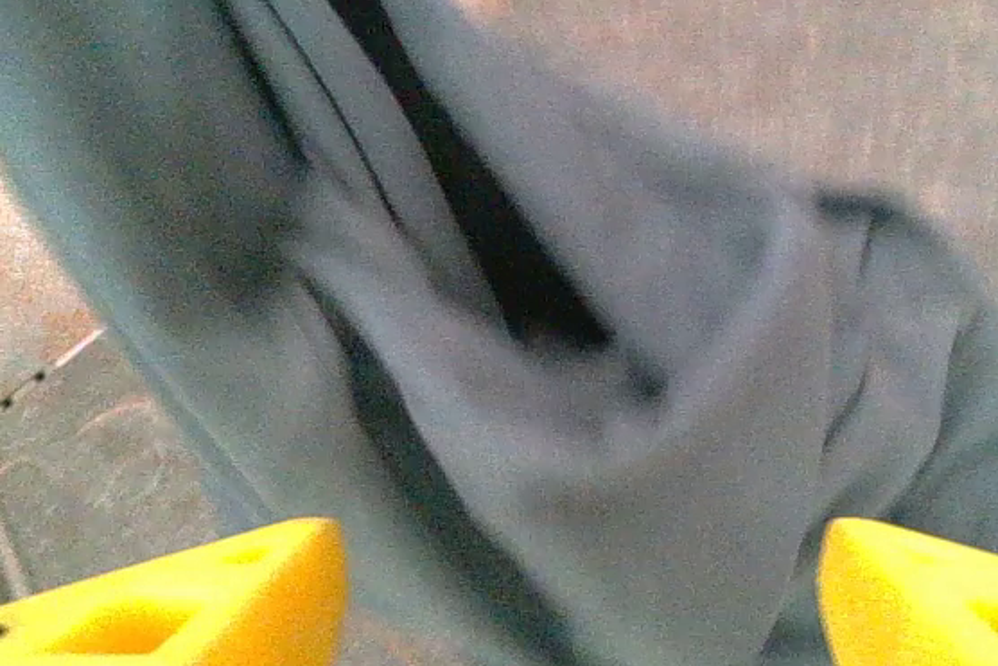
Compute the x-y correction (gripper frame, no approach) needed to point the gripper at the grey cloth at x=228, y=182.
left: 67 millimeters; up: 33 millimeters
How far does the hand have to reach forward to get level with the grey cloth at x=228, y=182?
59 millimeters
